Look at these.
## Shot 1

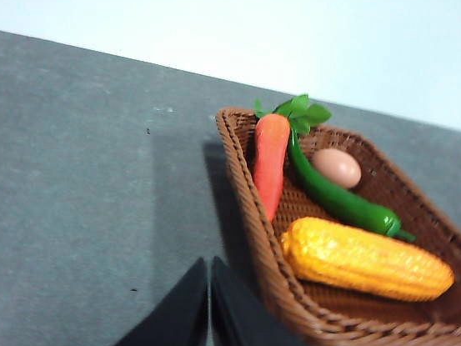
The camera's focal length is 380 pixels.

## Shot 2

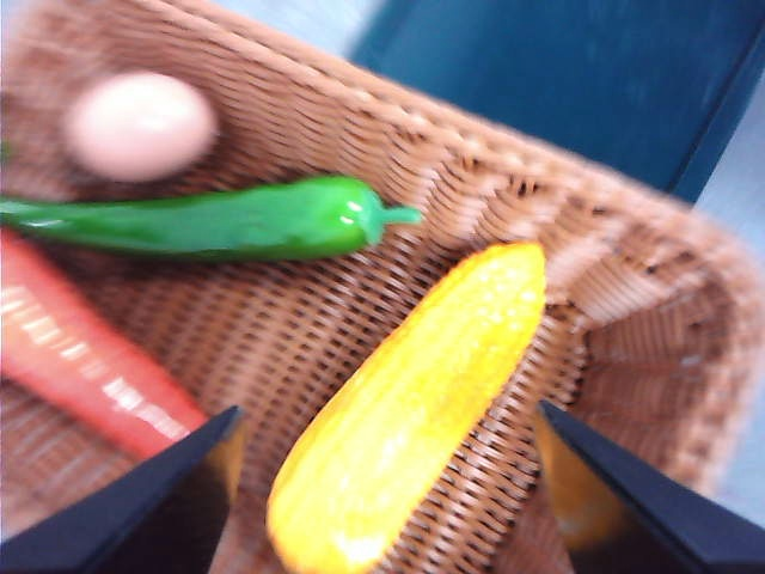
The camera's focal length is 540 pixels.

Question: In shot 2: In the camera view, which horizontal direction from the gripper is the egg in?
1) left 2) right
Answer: 1

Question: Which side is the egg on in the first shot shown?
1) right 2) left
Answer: 1

